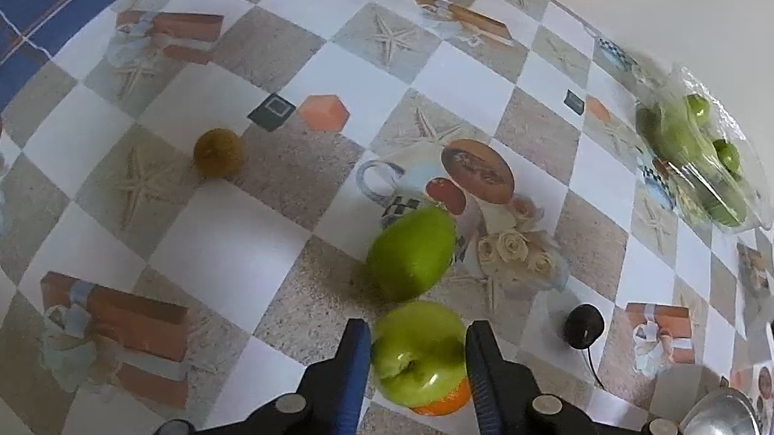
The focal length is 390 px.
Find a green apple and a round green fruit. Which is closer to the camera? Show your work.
Green apple: at (418, 361), depth ≈ 10.9 cm
Round green fruit: at (411, 254), depth ≈ 18.1 cm
Comparison: 10.9 < 18.1
Answer: green apple
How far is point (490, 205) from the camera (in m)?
0.246
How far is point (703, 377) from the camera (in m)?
0.265
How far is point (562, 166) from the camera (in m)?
0.279
